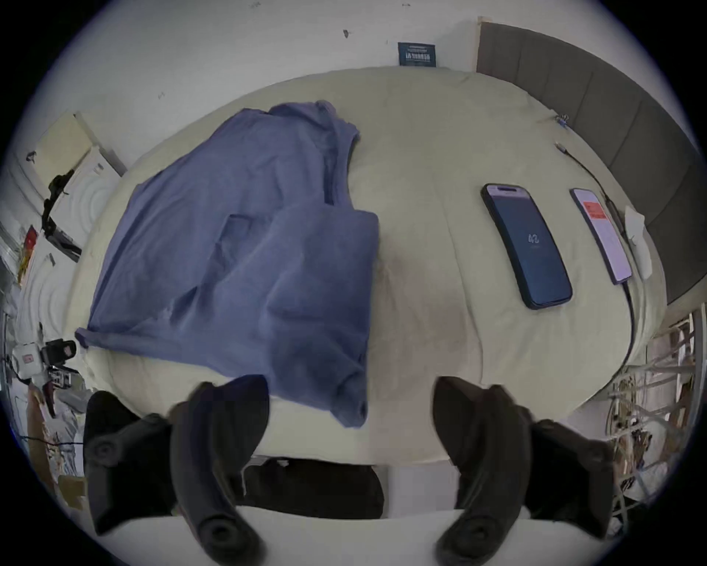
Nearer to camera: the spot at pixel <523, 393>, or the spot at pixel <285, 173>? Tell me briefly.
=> The spot at pixel <523, 393> is nearer the lens.
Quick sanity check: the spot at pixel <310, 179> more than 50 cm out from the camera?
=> No
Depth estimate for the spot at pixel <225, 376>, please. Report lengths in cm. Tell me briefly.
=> About 15.4 cm.
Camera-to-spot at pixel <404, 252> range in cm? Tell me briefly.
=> It's 18.0 cm away.
